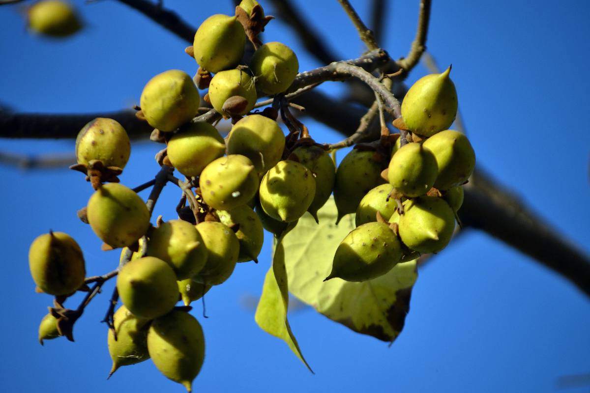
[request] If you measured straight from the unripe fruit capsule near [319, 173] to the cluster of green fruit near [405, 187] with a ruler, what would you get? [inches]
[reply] 2.7
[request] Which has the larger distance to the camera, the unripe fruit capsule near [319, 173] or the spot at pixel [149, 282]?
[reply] unripe fruit capsule near [319, 173]
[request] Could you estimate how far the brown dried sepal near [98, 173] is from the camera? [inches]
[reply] 17.3
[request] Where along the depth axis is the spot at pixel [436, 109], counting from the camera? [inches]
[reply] 18.4
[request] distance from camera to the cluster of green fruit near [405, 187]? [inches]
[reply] 17.5
